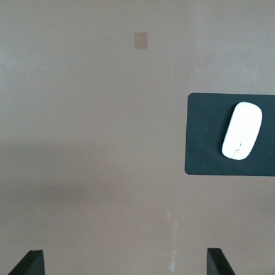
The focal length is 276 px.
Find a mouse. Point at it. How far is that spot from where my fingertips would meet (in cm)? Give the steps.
Where the fingertips would meet: pixel (126, 254), depth ≈ 16.4 cm
Mouse: pixel (241, 130), depth ≈ 52.1 cm
Forward = object depth - fingertip depth = 52.1 - 16.4 = 35.7 cm
Right of the fingertips ≈ 19.4 cm
Down from the fingertips ≈ -10.0 cm
Distance = sqrt(forward^2 + right^2 + down^2) = sqrt(35.7^2 + 19.4^2 + (-10.0)^2) = 41.8 cm
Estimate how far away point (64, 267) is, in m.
0.595
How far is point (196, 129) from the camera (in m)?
0.545
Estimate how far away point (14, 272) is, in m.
0.124
